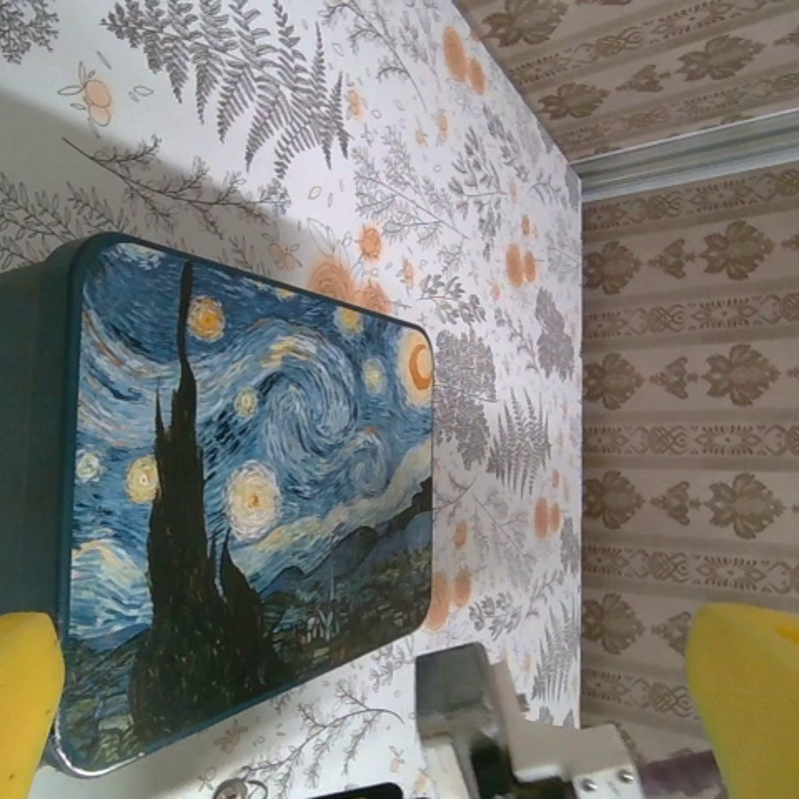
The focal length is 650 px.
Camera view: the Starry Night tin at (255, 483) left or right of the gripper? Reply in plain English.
With respect to the fingers, the Starry Night tin at (255, 483) is located on the left.
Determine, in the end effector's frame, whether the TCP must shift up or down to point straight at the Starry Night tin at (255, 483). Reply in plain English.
For pointing at the Starry Night tin at (255, 483), the required vertical shift in the gripper's frame is down.
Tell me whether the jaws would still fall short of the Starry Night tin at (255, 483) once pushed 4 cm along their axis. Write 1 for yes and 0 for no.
1
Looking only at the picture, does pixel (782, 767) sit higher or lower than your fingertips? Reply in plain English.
Pixel (782, 767) is lower in the picture.
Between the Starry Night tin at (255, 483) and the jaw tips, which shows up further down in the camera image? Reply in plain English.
The jaw tips are further down in the camera image.
